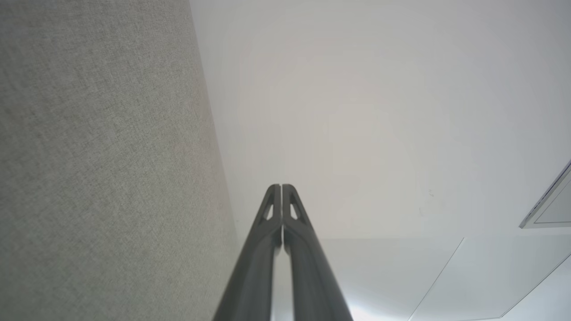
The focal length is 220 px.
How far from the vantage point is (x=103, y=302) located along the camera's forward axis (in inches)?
6.26

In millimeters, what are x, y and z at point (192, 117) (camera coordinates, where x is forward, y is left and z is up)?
(306, 128, 52)

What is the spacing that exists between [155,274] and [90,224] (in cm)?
9.6

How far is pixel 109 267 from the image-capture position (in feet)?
0.54

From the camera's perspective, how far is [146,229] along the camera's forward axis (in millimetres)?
204

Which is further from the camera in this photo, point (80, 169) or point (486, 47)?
point (486, 47)

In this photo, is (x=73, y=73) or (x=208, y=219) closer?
(x=73, y=73)

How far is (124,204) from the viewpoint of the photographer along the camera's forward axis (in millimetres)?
179

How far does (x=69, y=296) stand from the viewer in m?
0.13

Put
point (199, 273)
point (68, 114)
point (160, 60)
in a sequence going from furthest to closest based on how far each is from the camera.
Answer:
1. point (199, 273)
2. point (160, 60)
3. point (68, 114)

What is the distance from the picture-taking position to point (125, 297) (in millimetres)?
179

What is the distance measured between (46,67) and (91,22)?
0.05 metres

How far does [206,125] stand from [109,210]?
215mm

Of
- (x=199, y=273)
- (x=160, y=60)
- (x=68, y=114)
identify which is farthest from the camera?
(x=199, y=273)

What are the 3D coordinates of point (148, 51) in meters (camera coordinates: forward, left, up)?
(0.211, 0.133, 0.101)

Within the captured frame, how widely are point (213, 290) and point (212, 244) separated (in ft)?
0.26

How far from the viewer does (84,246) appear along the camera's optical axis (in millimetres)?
145

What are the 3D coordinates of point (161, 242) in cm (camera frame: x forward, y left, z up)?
(22.5, 12.8, -9.1)

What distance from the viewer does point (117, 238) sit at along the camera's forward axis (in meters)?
0.17

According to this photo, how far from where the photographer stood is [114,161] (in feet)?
0.55

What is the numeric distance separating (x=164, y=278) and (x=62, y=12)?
0.24 meters

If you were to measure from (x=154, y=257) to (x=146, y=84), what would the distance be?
0.17m

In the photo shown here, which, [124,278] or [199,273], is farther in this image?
[199,273]
